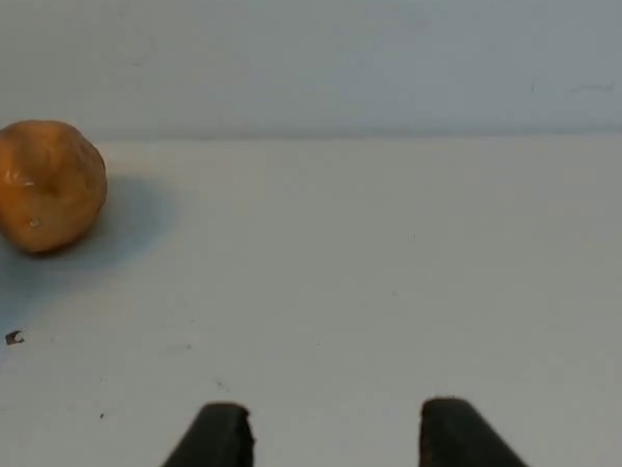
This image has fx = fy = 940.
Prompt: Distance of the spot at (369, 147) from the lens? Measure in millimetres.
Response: 576

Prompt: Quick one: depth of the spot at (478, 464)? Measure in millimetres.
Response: 96

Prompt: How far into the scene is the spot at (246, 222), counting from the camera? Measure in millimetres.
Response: 506

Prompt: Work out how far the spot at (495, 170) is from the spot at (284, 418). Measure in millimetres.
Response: 234

